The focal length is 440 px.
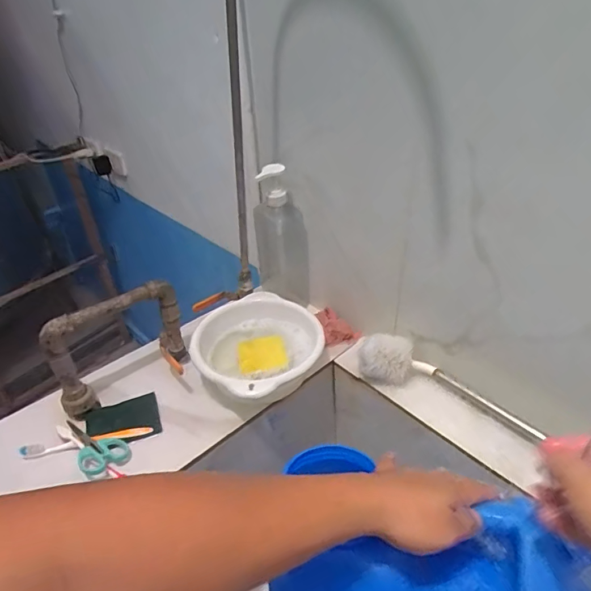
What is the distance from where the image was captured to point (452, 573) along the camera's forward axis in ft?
1.362

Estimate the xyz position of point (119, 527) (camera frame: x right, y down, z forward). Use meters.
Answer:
(-0.104, 0.137, 0.257)

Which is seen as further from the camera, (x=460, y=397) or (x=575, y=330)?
(x=460, y=397)

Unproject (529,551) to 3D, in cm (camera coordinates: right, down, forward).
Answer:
(21.2, 23.2, 39.4)

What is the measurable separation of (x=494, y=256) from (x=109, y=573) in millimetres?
502

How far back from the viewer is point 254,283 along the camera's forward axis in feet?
3.183

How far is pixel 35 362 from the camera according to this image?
1.783 meters

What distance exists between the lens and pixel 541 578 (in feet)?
1.265

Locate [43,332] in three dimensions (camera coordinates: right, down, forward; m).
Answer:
(-0.326, 0.048, 0.563)

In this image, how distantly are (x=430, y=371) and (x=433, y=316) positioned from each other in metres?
0.092

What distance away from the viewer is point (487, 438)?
61.5cm

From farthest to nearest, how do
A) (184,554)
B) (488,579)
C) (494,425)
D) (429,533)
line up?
(494,425) > (488,579) > (429,533) > (184,554)

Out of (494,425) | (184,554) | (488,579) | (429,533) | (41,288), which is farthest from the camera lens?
(41,288)

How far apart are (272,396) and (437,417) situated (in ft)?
0.808

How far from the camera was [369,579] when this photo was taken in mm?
411

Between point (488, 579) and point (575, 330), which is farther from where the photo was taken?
point (575, 330)

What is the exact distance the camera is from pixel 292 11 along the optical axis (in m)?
0.609

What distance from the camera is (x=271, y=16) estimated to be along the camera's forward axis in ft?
2.735

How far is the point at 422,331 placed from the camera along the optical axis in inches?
26.53

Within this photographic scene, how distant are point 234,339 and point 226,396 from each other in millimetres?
101

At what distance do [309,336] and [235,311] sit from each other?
13.9 centimetres

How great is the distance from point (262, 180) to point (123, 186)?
951 millimetres

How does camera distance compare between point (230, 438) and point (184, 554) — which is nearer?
point (184, 554)
